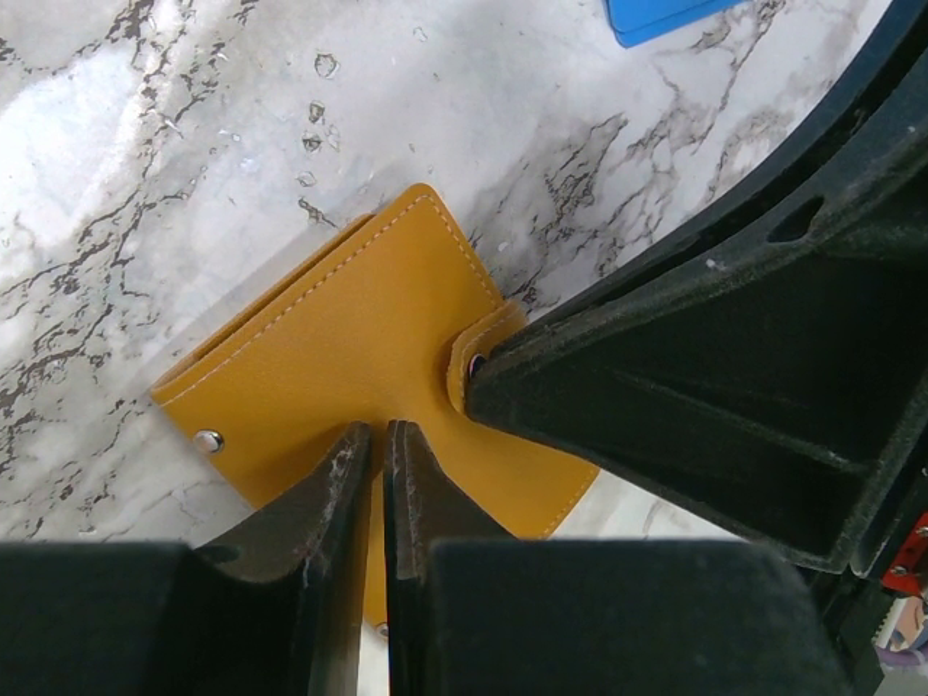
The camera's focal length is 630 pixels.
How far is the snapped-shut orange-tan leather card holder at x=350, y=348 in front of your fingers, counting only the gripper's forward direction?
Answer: 15 mm
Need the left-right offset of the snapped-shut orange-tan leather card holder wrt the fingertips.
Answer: 8 mm to the left
